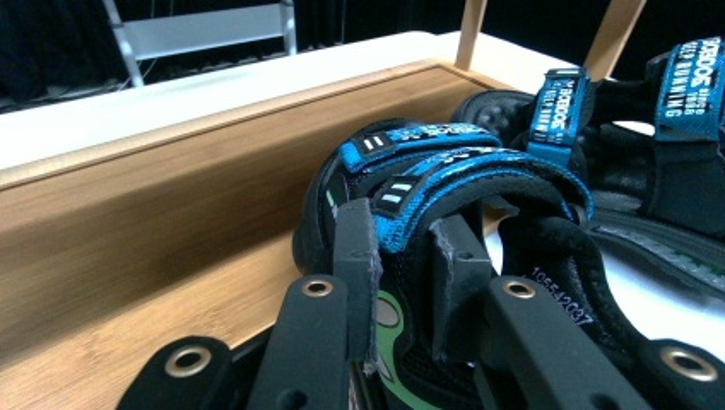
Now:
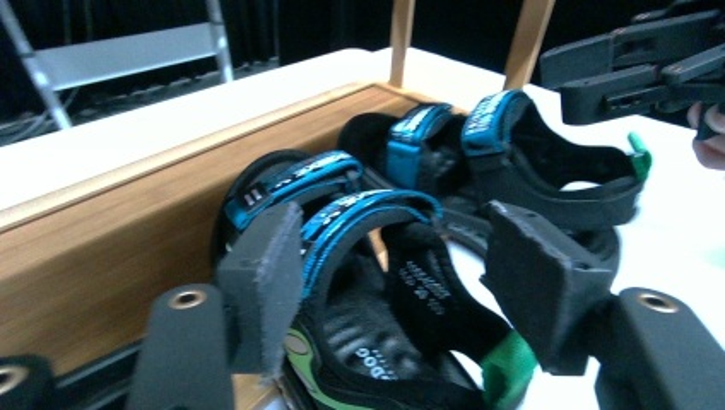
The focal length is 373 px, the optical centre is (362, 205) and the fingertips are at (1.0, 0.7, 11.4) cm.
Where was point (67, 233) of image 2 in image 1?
[128, 177]
